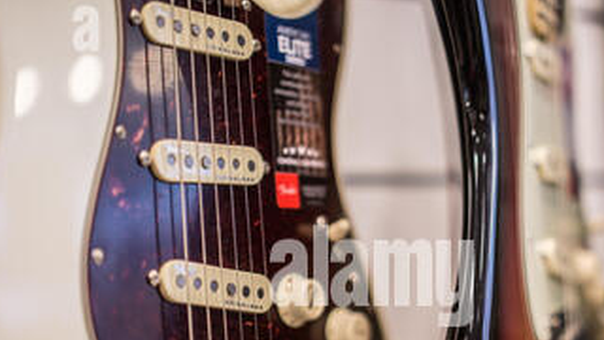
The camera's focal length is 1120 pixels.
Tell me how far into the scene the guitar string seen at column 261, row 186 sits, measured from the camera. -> 21.3 in
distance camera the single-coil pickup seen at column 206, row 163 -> 20.3 in
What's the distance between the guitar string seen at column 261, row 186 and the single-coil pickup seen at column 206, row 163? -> 1.4 in
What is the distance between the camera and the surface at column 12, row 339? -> 18.5 in
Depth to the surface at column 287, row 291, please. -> 21.5 in
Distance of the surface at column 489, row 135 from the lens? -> 20.6 in
